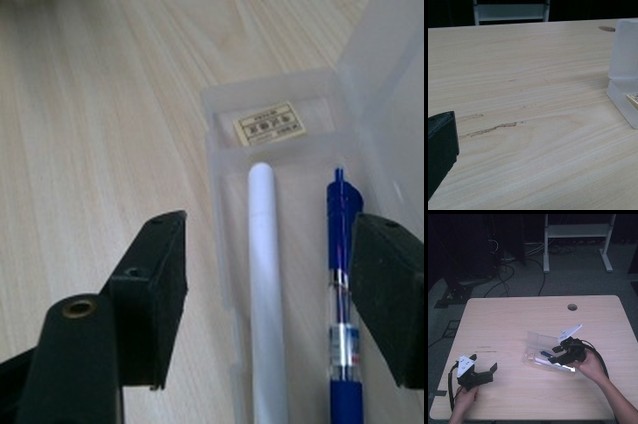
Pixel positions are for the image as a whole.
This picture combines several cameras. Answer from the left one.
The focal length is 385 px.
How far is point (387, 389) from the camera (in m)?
0.148
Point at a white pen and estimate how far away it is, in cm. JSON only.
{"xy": [264, 256], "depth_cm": 16.6}
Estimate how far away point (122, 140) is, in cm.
21.8
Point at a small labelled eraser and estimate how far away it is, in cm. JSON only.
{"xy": [268, 124], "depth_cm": 20.9}
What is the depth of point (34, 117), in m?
0.233
